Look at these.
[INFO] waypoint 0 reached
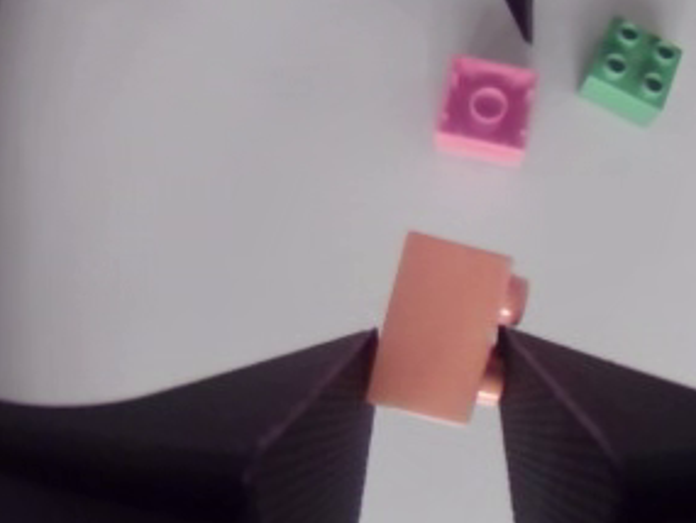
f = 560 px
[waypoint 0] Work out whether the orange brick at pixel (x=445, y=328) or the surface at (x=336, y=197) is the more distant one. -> The surface at (x=336, y=197) sits farther back.
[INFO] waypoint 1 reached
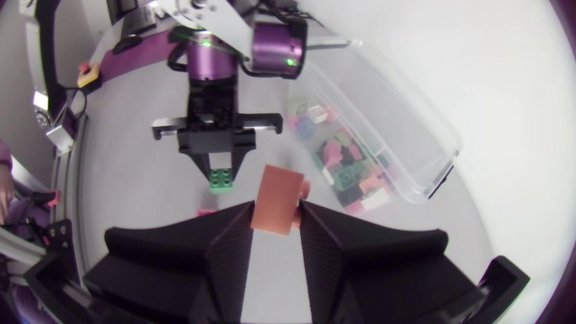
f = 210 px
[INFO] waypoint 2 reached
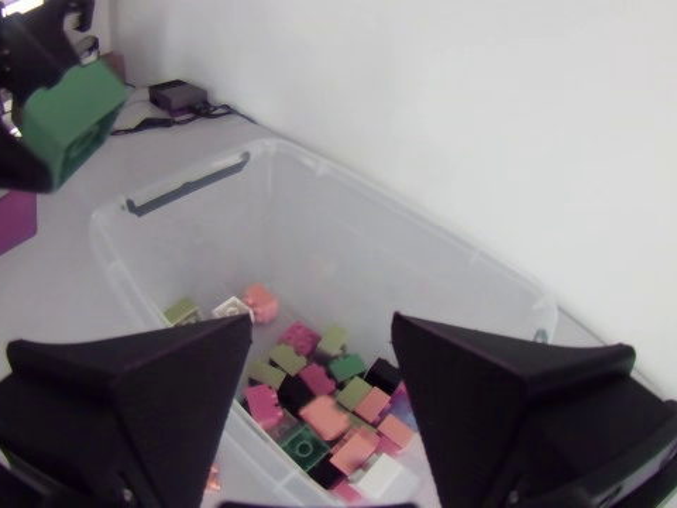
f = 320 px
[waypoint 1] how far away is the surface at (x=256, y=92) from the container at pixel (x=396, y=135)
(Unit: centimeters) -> roughly 31.6 centimetres
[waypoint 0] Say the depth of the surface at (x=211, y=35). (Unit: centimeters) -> Maybe 23.0 centimetres.
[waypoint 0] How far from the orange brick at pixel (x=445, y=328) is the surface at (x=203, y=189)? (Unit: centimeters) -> I'd say 15.3 centimetres.
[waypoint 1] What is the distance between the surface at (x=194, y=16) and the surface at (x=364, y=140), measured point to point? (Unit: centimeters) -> I get 21.2 centimetres.
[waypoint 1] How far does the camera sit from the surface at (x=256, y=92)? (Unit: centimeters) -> Its depth is about 45.3 centimetres.
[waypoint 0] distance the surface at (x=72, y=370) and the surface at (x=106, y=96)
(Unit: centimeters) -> My estimate is 12.4 centimetres.
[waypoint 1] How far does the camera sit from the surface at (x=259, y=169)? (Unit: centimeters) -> It's roughly 35.6 centimetres from the lens.
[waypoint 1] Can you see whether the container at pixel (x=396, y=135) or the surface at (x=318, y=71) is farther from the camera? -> The container at pixel (x=396, y=135).
